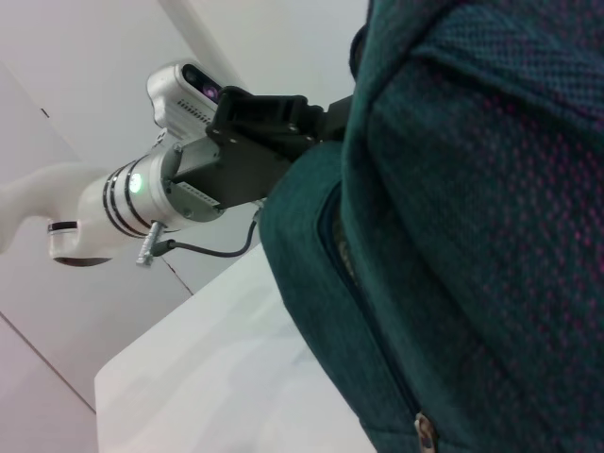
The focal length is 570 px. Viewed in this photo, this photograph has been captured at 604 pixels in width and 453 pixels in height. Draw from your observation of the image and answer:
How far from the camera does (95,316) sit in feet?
4.476

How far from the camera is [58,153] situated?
1251 mm

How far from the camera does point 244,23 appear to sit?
100.2cm

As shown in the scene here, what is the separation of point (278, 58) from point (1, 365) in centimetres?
93.3

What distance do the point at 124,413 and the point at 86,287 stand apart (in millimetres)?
814

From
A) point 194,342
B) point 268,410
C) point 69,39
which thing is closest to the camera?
point 268,410

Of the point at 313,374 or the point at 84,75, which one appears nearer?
the point at 313,374

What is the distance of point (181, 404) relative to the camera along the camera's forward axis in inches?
21.63

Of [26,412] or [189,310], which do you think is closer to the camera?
[189,310]

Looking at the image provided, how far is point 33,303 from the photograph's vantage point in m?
1.312

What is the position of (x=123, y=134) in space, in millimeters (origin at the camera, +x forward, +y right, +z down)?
(1253, -403, -205)

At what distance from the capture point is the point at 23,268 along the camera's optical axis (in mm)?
1293

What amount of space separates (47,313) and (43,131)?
415 mm

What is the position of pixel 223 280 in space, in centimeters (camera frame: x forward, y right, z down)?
(79.9, -11.9, 7.3)

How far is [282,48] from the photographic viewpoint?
95.7 centimetres

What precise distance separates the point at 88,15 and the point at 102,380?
0.808 m

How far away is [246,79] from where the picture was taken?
45.68 inches

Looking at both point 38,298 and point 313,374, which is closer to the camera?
point 313,374

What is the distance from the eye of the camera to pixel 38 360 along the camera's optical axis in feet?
4.362

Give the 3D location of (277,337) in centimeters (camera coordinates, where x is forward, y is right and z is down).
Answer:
(56.0, -3.0, 10.7)

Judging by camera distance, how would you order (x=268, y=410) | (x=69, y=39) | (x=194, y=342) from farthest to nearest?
(x=69, y=39) > (x=194, y=342) > (x=268, y=410)

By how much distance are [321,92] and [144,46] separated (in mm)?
473

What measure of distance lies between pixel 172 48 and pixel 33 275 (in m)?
0.595
